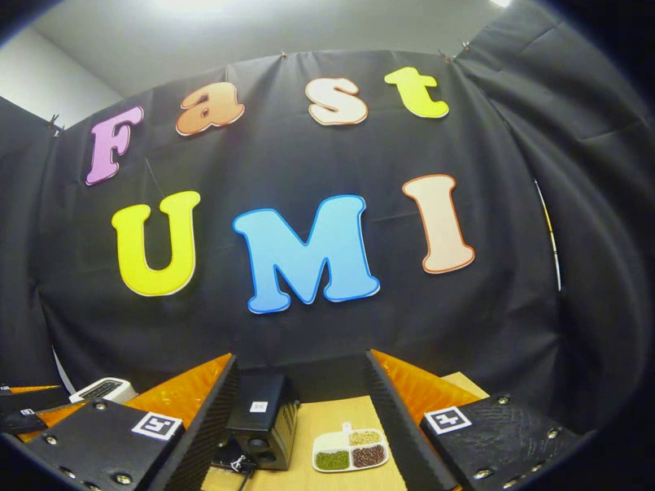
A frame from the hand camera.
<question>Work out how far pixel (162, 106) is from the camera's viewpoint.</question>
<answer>Looks like 66.7 cm.</answer>
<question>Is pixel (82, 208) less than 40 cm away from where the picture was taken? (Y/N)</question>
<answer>N.</answer>
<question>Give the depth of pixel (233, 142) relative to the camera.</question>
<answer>Its depth is about 64.9 cm.</answer>
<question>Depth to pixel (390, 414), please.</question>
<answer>Estimated at 8.9 cm.</answer>
